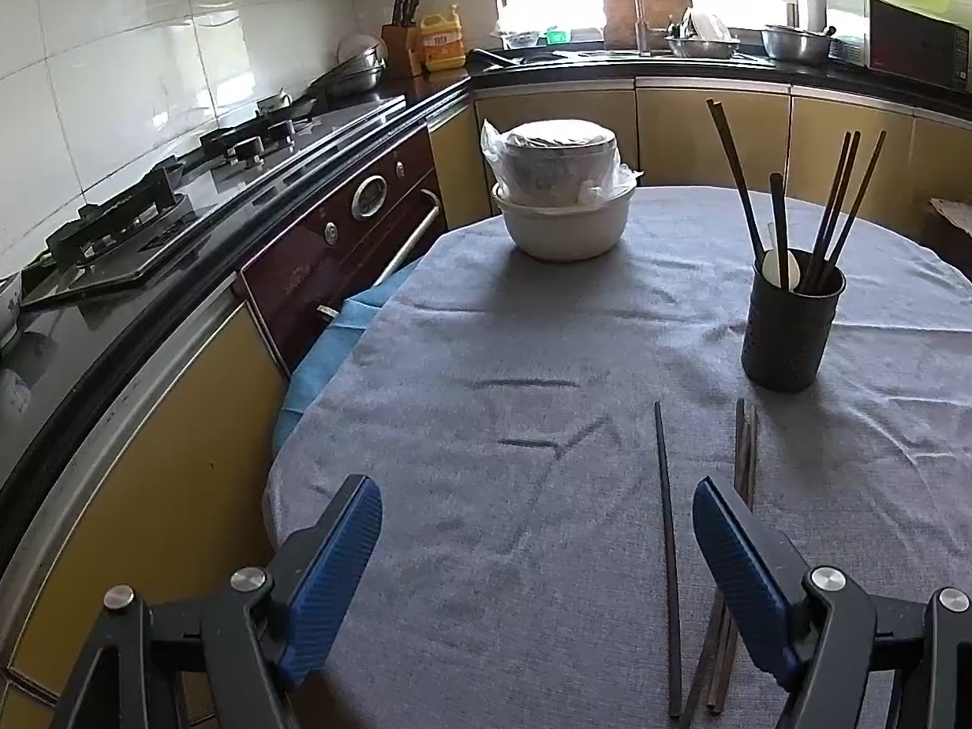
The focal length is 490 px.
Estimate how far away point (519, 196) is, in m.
0.550
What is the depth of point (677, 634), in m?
0.242
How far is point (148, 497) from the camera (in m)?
0.292
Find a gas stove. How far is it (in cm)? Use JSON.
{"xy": [150, 233], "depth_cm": 43.4}
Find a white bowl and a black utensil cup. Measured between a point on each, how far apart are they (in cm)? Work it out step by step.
White bowl: pixel (549, 233), depth ≈ 55.7 cm
Black utensil cup: pixel (786, 330), depth ≈ 34.7 cm
Difference across the image ≈ 21.8 cm
Depth difference = 55.7 − 34.7 = 21.0 cm
Distance = √(difference across the image² + depth difference²) = √(21.8² + 21.0²) = 30.3 cm
